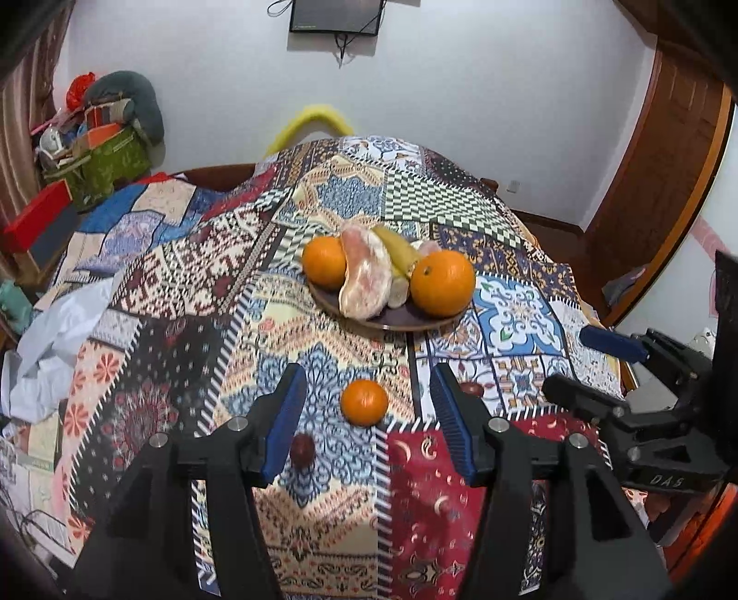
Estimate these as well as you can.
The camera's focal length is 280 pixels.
**what is distance of the dark red fruit at <302, 452> to the camera
[inches] Just the number.**
7.3

**Point to the patchwork cloth.**
<193, 276>

**What distance separates the dark plate from the camera (inches)? Just the number.**
10.9

